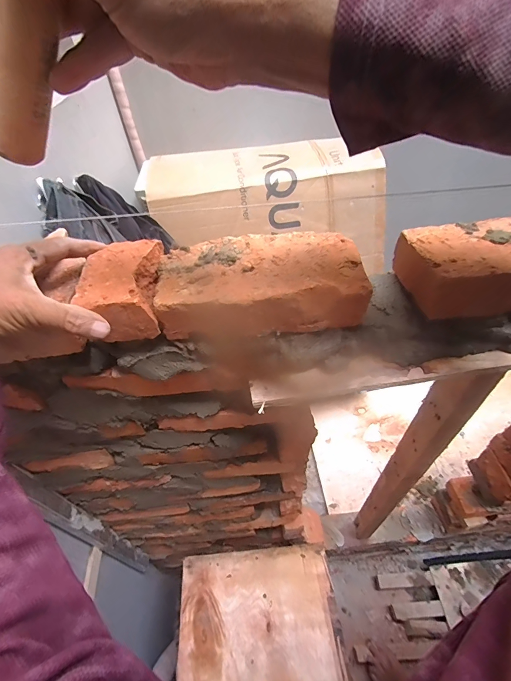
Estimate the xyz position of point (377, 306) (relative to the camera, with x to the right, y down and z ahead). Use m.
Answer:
(0.129, -0.036, 0.347)

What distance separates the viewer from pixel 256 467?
0.539 meters

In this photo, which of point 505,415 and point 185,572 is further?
point 505,415

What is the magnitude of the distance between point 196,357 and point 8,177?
533mm

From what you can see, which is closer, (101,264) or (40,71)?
(40,71)

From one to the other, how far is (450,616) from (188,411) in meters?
1.232

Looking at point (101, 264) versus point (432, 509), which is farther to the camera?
point (432, 509)

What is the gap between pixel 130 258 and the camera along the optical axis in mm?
317

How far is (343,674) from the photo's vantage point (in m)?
0.626

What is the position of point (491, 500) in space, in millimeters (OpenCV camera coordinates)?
(592, 401, 826)

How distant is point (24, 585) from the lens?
183 mm

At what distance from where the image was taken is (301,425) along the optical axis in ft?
1.541

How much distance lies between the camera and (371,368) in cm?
34.5

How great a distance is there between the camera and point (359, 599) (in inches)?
44.42

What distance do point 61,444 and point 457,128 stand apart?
1.692ft

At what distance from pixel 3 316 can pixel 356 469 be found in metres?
1.300

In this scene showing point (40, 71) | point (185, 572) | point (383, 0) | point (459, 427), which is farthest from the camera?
point (185, 572)

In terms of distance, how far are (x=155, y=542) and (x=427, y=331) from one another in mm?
784

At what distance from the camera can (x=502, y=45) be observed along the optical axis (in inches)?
6.27

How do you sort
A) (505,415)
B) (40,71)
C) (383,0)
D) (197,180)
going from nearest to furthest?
1. (383,0)
2. (40,71)
3. (197,180)
4. (505,415)

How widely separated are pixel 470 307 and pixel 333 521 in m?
0.988

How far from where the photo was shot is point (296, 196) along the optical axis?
102.4 cm

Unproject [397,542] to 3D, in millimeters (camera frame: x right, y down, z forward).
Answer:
(456, 648, 1056)
